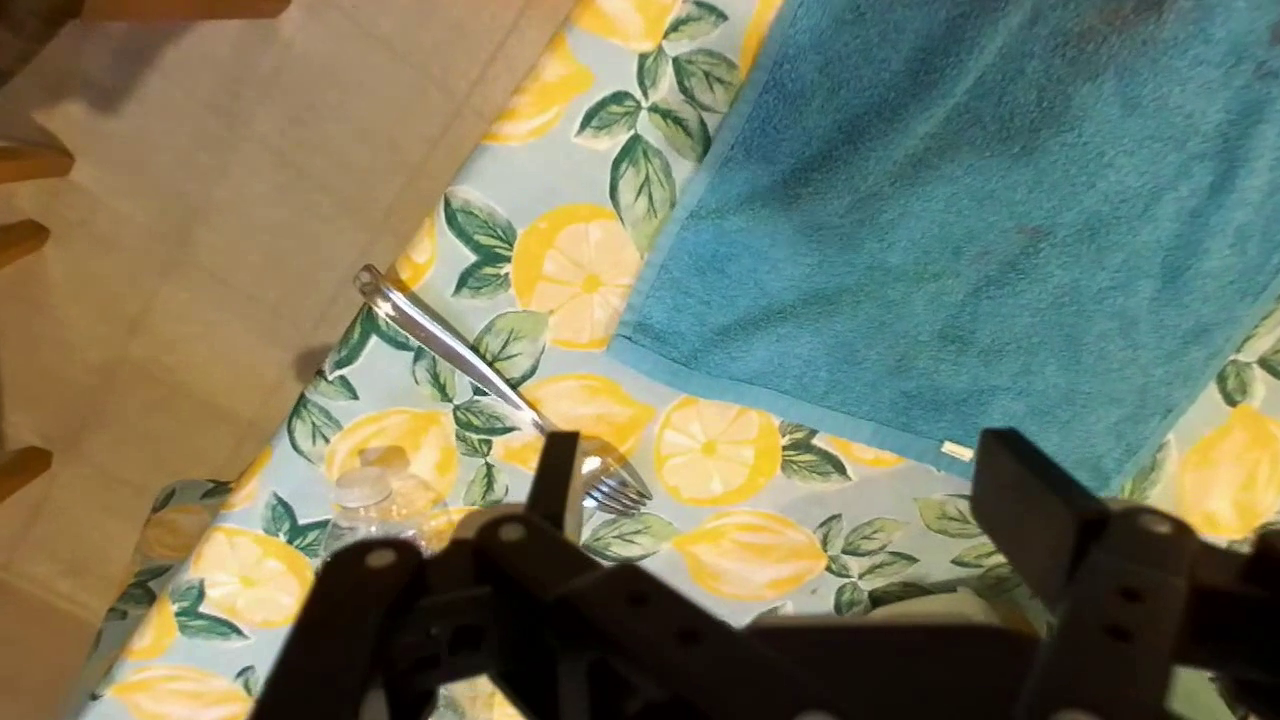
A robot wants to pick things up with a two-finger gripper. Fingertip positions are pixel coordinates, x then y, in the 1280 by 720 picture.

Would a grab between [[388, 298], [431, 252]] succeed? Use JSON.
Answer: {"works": false, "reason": "finger_hits_object"}

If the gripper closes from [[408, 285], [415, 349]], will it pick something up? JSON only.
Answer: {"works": false, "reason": "finger_hits_object"}

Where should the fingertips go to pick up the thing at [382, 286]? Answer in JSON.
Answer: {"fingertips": [[393, 341], [431, 293]]}

